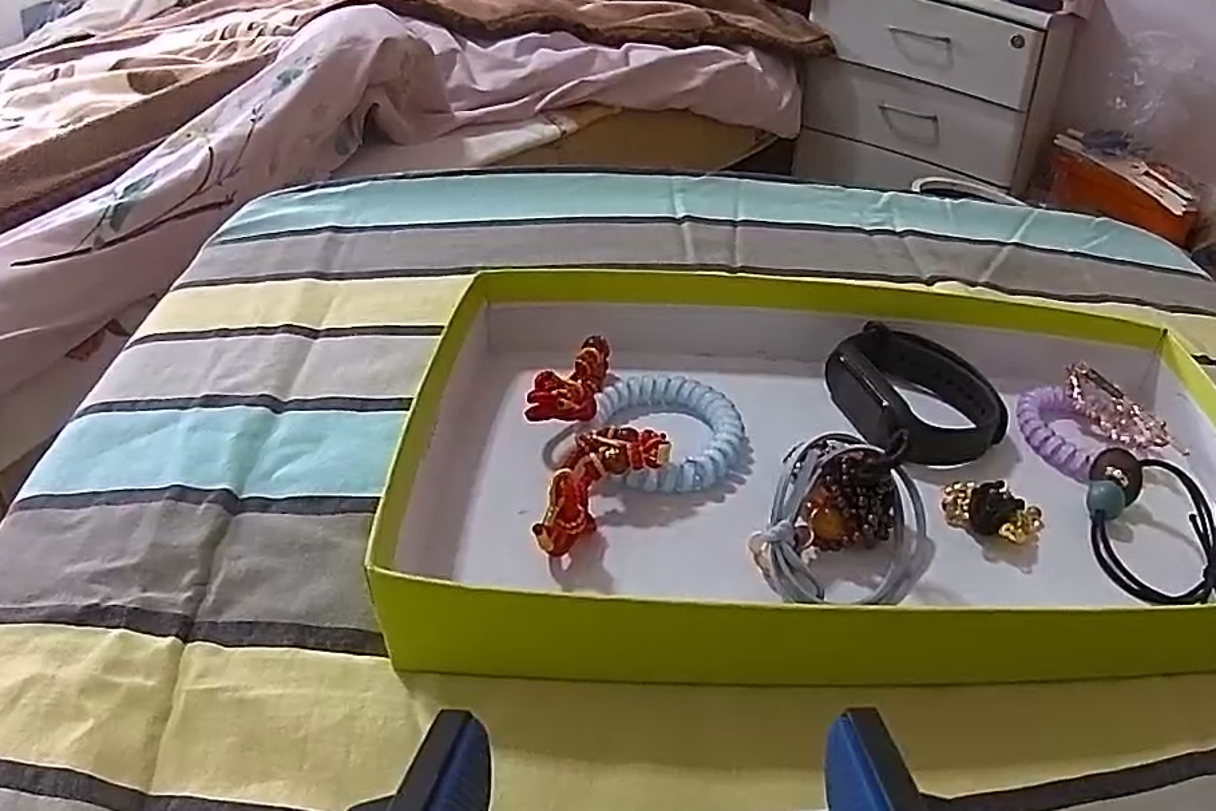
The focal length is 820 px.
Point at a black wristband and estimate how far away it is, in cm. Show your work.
Location: (862, 372)
Opposite edges: (840, 344), (986, 451)
Size in pixels = √((986 − 840)² + (451 − 344)²) = 181 px
Physical size ≈ 6.1 cm
Distance = focal length × physical size / size in pixels = 820 × 6.1 / 181 = 27.6 cm
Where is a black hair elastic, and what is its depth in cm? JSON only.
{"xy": [1115, 475], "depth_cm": 24.3}
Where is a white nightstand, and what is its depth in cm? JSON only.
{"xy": [937, 82], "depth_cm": 112.1}
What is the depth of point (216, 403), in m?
0.261
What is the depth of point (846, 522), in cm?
22.0
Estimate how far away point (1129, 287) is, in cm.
38.9
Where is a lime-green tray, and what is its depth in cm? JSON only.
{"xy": [439, 626], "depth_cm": 17.9}
